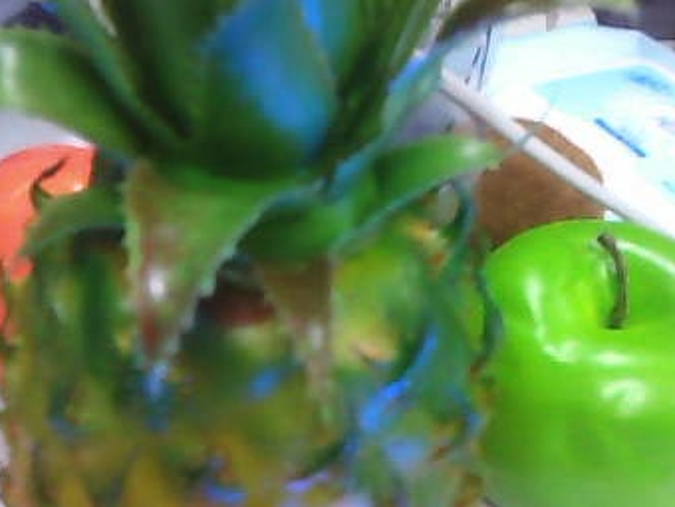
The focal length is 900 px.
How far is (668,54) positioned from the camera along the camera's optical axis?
381 millimetres

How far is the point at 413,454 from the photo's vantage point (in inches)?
5.71

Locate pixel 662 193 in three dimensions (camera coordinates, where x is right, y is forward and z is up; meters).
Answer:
(0.104, 0.304, 0.019)

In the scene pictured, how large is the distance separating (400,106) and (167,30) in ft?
0.112

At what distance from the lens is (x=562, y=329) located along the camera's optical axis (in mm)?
223

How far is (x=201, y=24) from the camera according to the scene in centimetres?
11.1

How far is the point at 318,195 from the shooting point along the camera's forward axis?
0.414 feet

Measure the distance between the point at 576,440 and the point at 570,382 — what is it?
14 millimetres

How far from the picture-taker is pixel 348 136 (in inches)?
4.96

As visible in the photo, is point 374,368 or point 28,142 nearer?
point 374,368

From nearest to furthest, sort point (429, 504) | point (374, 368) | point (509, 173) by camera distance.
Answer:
point (374, 368) → point (429, 504) → point (509, 173)

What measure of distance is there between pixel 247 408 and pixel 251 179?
33 millimetres

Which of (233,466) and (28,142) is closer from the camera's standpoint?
(233,466)

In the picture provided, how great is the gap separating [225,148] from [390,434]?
2.03 inches

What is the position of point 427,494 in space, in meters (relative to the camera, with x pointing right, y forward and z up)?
(0.015, 0.153, -0.040)

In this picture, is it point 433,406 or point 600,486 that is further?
point 600,486

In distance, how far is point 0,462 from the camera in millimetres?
253

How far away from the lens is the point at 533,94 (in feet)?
1.144

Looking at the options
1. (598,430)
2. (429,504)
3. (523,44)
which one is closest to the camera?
(429,504)

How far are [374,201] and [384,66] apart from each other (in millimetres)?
21

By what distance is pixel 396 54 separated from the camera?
0.123 m

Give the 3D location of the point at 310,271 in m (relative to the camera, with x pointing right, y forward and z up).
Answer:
(-0.004, 0.128, -0.003)

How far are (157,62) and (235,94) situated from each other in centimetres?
1.1
